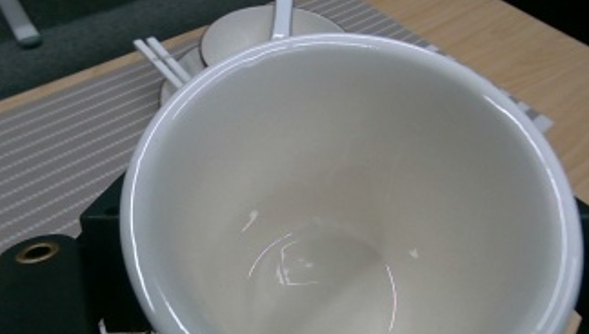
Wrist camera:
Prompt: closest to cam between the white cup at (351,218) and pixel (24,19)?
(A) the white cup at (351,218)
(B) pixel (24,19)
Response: (A)

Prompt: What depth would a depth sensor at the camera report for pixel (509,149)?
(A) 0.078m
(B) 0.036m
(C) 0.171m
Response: (A)

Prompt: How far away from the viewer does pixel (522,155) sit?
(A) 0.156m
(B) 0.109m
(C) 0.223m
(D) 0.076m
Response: (D)

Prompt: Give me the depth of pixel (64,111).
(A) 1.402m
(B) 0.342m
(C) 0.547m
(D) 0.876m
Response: (B)

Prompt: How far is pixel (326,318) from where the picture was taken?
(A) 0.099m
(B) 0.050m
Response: (A)

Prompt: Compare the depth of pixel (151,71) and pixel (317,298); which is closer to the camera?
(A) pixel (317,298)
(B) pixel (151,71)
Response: (A)

